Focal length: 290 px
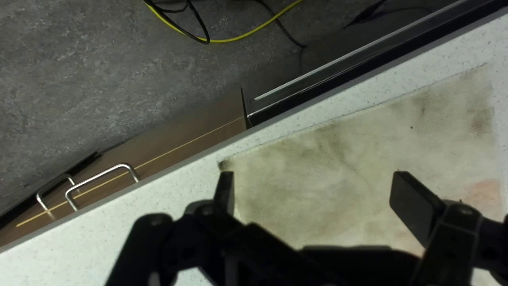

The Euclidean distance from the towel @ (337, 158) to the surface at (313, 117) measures 53 mm.
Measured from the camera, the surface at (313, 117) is 299 mm away.
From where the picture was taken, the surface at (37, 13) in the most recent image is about 1083 mm away.
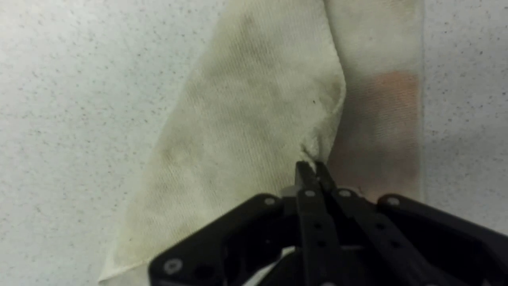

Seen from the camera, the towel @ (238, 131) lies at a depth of 203 mm.
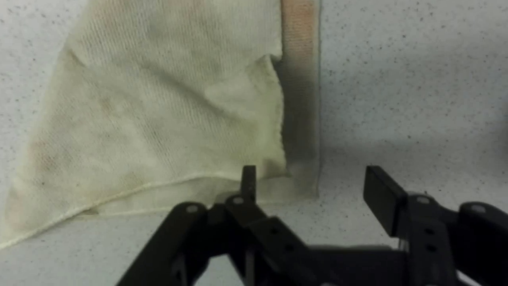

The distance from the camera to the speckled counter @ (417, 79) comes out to 211 mm.
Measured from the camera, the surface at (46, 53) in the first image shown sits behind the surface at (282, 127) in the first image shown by 828 mm.
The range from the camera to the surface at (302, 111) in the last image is 214 mm.
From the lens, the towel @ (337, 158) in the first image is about 310 mm away.
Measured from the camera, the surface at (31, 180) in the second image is 230 mm away.
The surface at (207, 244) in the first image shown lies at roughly 113 mm from the camera.
